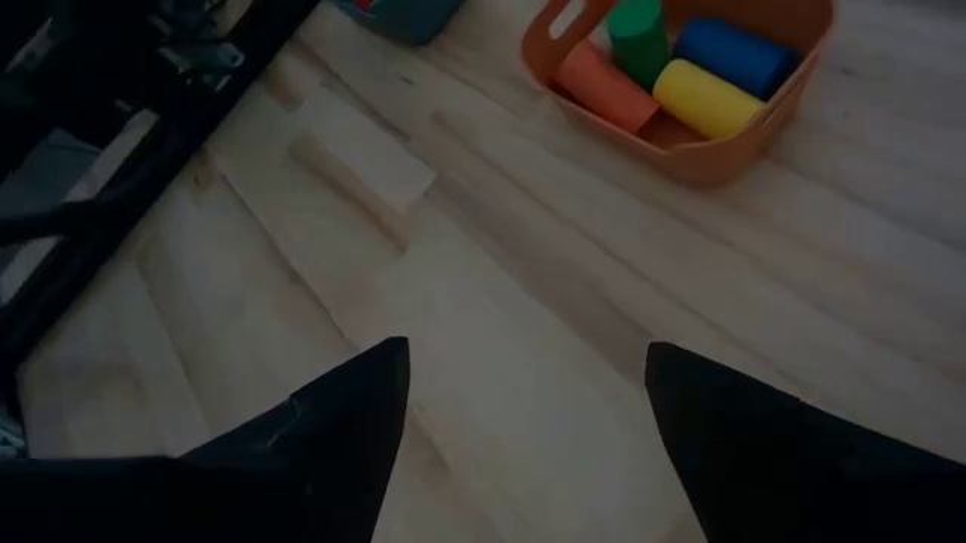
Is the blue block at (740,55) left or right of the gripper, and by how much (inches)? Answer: 5.1 to the right
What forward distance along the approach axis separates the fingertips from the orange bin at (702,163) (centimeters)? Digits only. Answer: 16.2
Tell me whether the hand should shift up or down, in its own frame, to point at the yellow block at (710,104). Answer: up
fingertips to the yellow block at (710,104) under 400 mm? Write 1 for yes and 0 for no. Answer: 1
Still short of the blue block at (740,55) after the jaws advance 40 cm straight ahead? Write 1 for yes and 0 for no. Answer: 0
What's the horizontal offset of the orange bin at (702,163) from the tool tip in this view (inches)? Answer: 3.9 to the right
